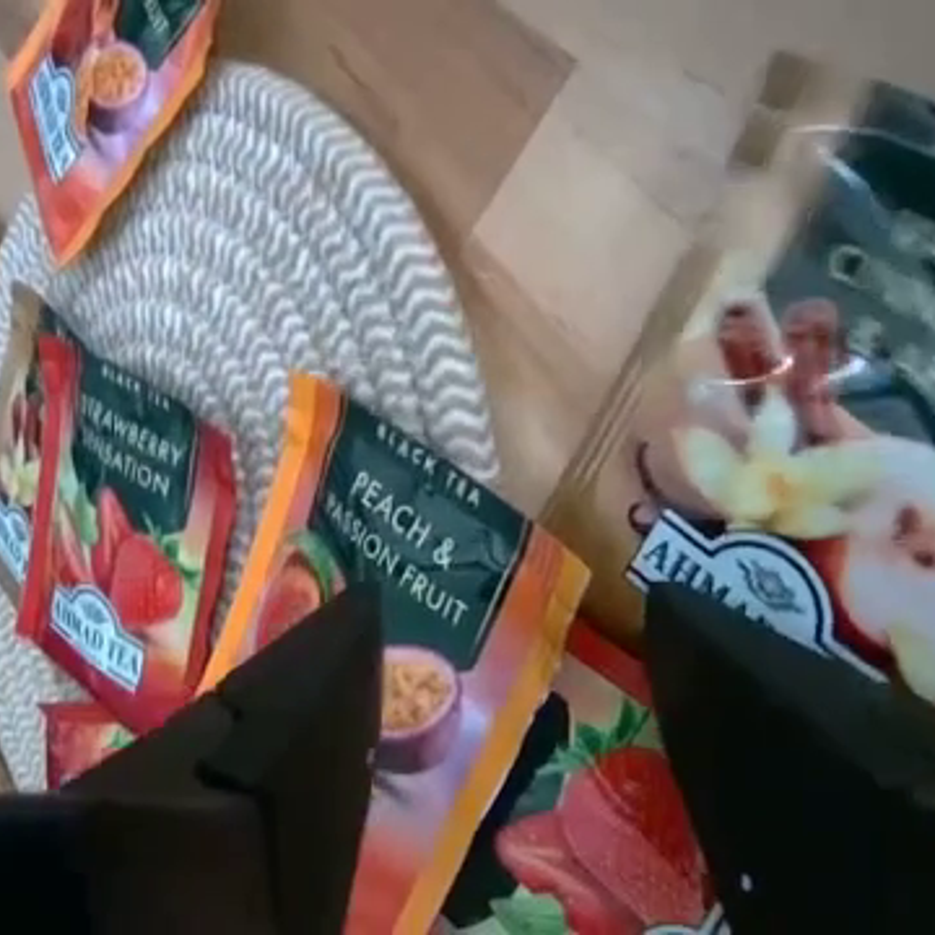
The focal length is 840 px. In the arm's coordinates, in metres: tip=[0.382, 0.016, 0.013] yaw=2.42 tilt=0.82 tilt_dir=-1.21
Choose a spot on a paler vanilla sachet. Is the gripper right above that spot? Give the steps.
Paler vanilla sachet: pixel (902, 494)
Going straight down, the gripper lands at: (539, 609)
Error right in the image ~ 0.041 m
Error up in the image ~ 0.016 m
Image right, in the arm's axes = (cos(yaw), sin(yaw)) = (cos(2.42), sin(2.42)) = (-0.751, 0.661)
Image up, in the arm's axes = (-sin(yaw), cos(yaw)) = (-0.661, -0.751)
Move = error right * image right + error up * image up = 0.041 * (-0.751, 0.661) + 0.016 * (-0.661, -0.751) = (-0.041, 0.015) m
New position = tip + move = (0.382, 0.016) + (-0.041, 0.015) = (0.341, 0.031) m
Length of the move = sqrt((-0.041)**2 + 0.015**2) = 0.044 m
Lined up (within 0.02 m)? 0.044 >= 0.02, so no
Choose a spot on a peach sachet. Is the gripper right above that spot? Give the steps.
Peach sachet: pixel (422, 585)
Going straight down, the gripper lands at: (539, 609)
Error right in the image ~ -0.020 m
Error up in the image ~ 0.001 m
Image right, in the arm's axes = (cos(yaw), sin(yaw)) = (cos(2.42), sin(2.42)) = (-0.751, 0.661)
Image up, in the arm's axes = (-sin(yaw), cos(yaw)) = (-0.661, -0.751)
Move = error right * image right + error up * image up = -0.020 * (-0.751, 0.661) + 0.001 * (-0.661, -0.751) = (0.014, -0.014) m
New position = tip + move = (0.382, 0.016) + (0.014, -0.014) = (0.396, 0.002) m
Length of the move = sqrt(0.014**2 + (-0.014)**2) = 0.01980 m
Lined up (within 0.02 m)? 0.01980 < 0.02, so yes
